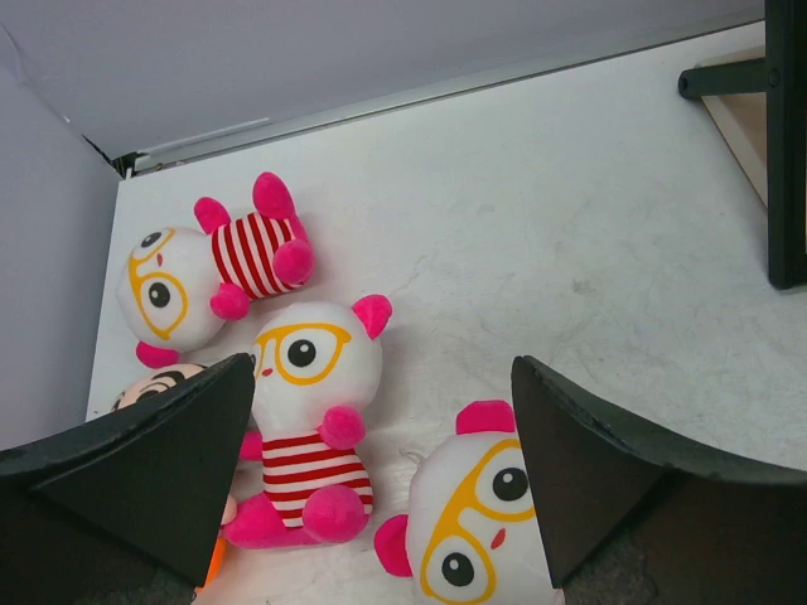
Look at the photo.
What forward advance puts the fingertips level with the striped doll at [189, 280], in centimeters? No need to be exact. ~20cm
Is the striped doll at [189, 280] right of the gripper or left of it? left
